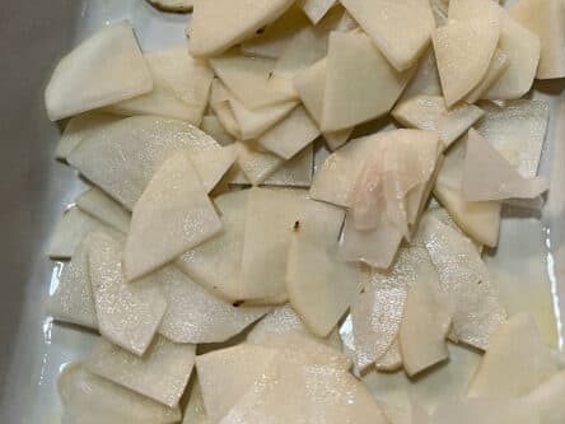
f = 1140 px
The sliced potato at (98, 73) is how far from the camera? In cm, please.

45.3 cm

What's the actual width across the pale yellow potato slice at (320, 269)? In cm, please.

2.5 cm

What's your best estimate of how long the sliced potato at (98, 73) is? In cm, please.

4.4 cm

